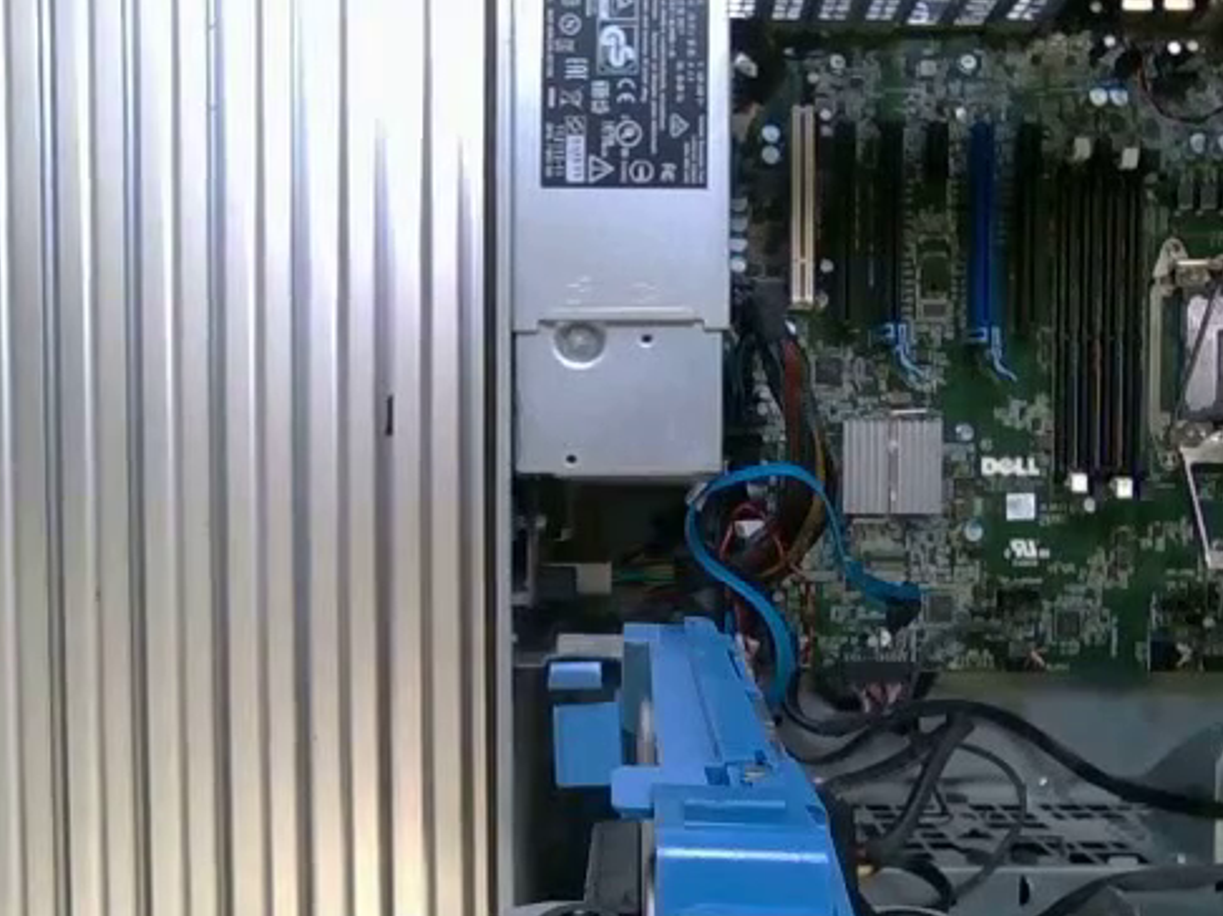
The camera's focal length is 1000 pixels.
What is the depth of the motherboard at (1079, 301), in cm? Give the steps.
Real size ≈ 28.1 cm
Opposite edges: (1079, 33), (1079, 668)
Size in pixels = 668 - 33 = 635 px
Distance from the camera = focal length * real size / size in pixels = 1000 * 28.1 / 635 = 44.3 cm
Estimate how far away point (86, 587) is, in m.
0.46
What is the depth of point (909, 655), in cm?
44.8
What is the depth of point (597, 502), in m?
0.44
